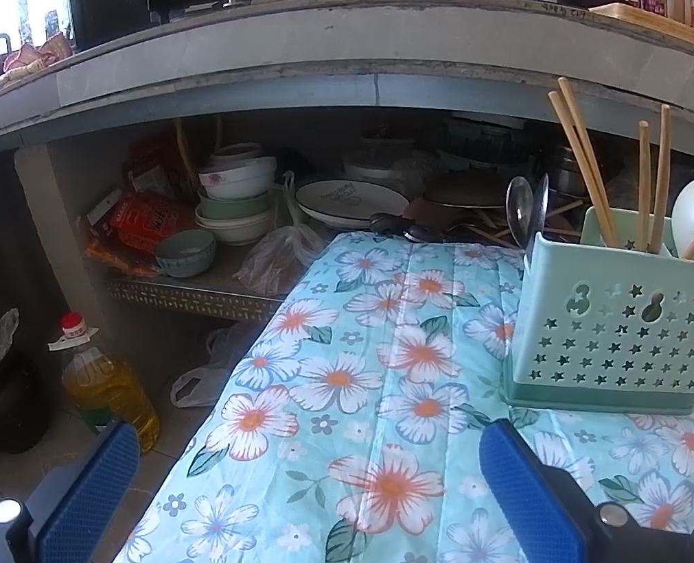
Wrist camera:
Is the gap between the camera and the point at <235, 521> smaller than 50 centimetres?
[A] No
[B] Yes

[B]

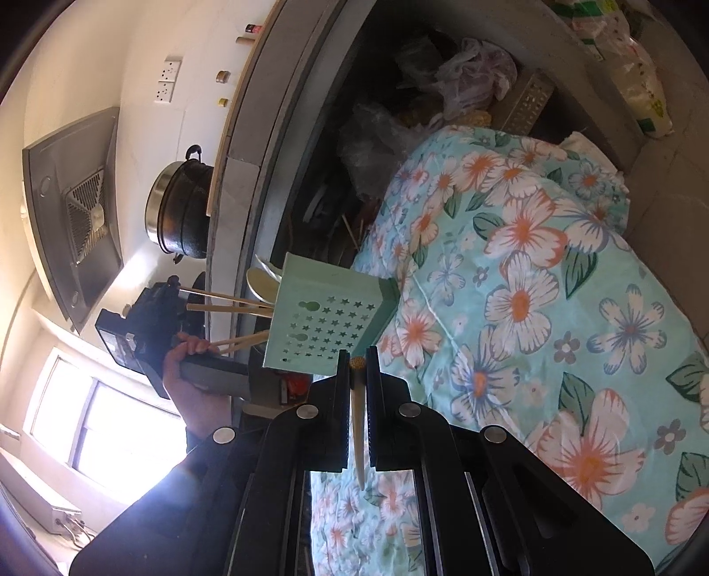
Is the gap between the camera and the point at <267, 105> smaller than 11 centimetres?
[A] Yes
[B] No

[B]

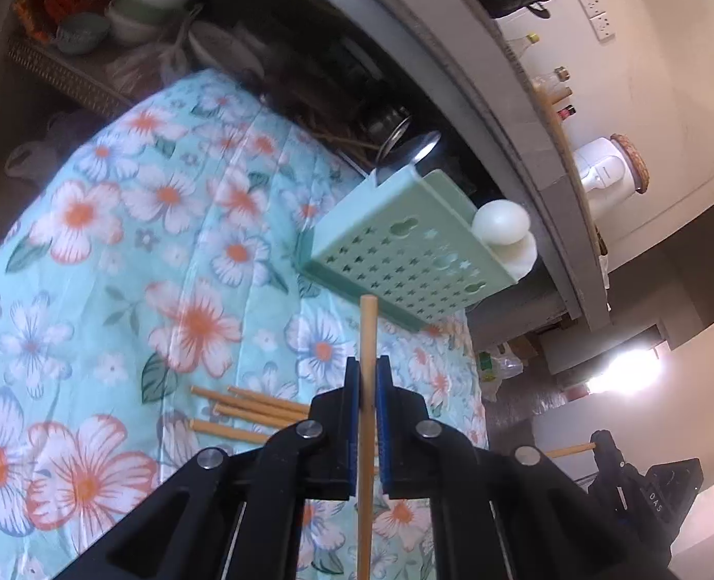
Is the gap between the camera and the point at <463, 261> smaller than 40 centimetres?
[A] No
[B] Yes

[B]

